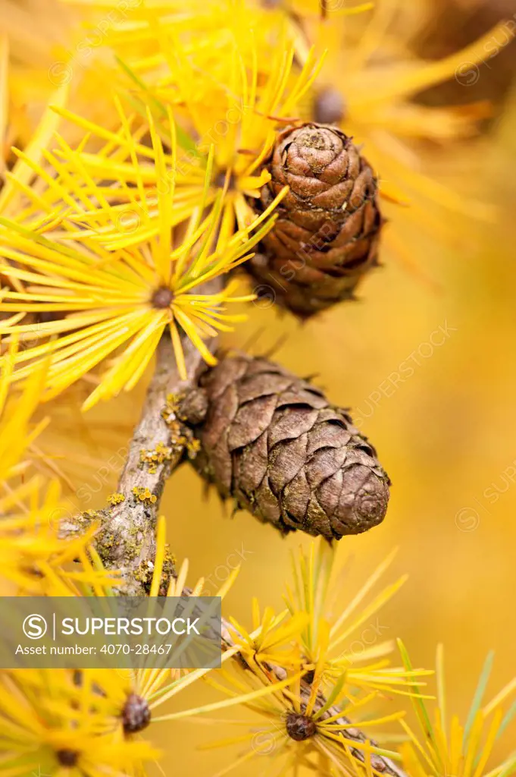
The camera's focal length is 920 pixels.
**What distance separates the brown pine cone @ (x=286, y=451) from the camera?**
The z-distance from the camera to the brown pine cone @ (x=286, y=451) is 12.2 cm.

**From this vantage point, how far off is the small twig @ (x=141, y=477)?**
Along the camera's viewing axis, the small twig @ (x=141, y=477) is 12.3 cm out.

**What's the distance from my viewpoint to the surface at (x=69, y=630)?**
The surface at (x=69, y=630) sits 10.6 cm from the camera.

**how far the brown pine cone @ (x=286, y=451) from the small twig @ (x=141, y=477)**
As the crow flies, the brown pine cone @ (x=286, y=451) to the small twig @ (x=141, y=477) is 1.9 cm.

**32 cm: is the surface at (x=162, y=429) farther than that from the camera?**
No.

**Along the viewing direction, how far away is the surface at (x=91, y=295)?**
The estimated depth of the surface at (x=91, y=295) from the camera is 11.6 cm.

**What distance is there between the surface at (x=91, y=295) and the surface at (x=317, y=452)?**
The Euclidean distance from the surface at (x=91, y=295) to the surface at (x=317, y=452) measures 3.5 cm.

